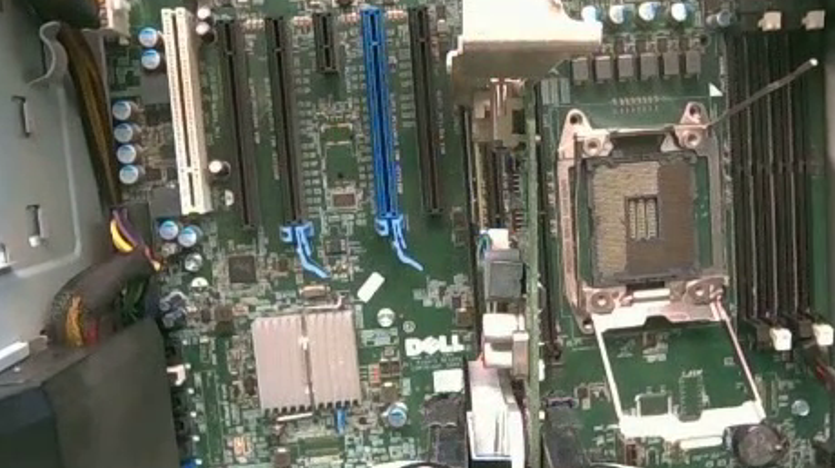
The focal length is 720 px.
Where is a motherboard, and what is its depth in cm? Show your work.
Pixel: (334, 191)
Edge pixels: (131, 203), (821, 164)
Apparent size = √((821 − 131)² + (203 − 164)²) = 691 px
True size ≈ 31.4 cm
Distance from the camera = focal length × true size / apparent size = 720 × 31.4 / 691 = 32.7 cm
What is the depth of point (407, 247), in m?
0.322
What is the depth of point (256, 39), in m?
0.309
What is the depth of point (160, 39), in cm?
30.3
